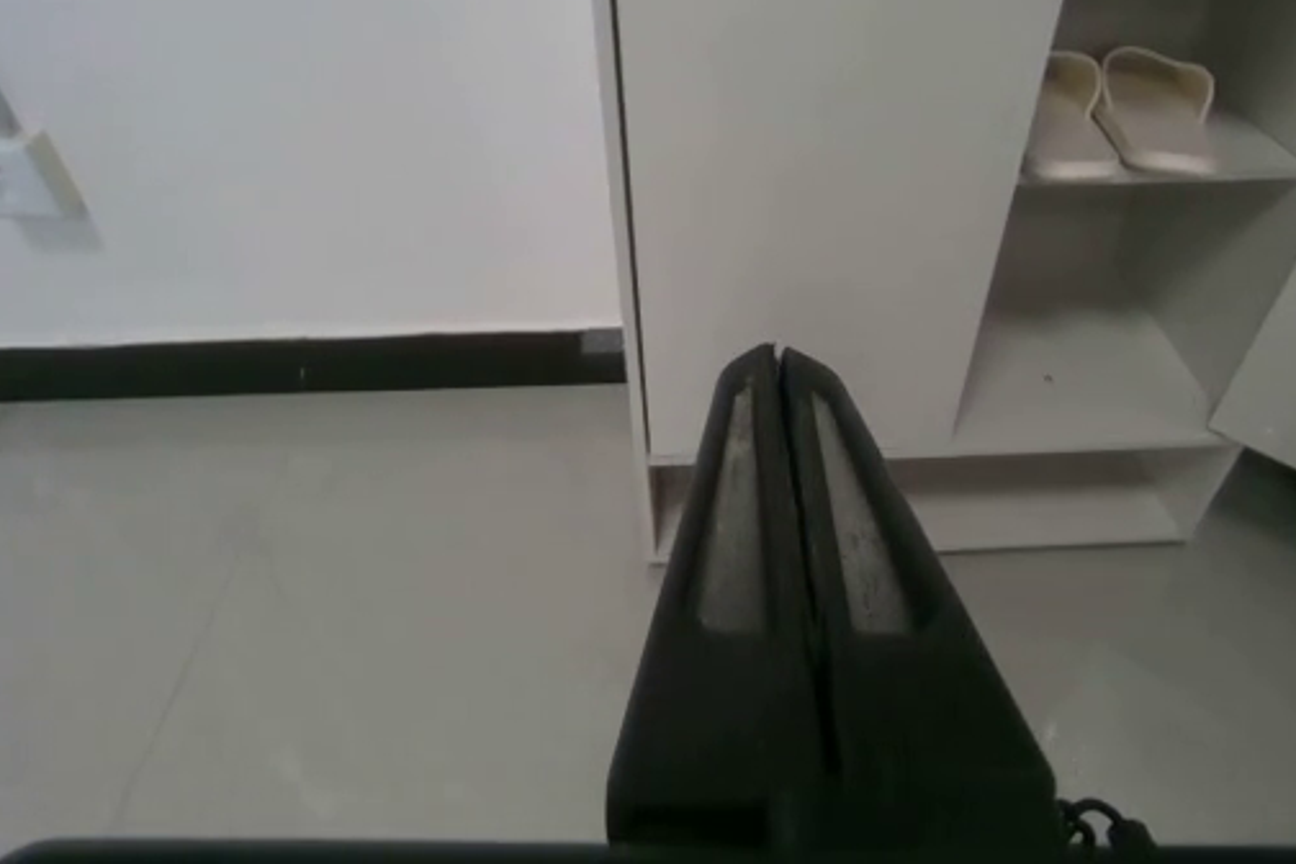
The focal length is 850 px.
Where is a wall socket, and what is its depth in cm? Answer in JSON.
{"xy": [11, 168], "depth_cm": 75.1}
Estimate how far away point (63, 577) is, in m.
0.784
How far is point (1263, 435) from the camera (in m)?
0.674
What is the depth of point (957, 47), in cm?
47.5
